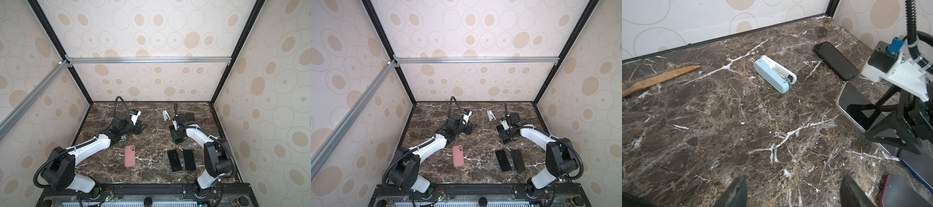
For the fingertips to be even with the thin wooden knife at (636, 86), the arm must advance 210 mm.
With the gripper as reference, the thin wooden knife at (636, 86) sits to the left.
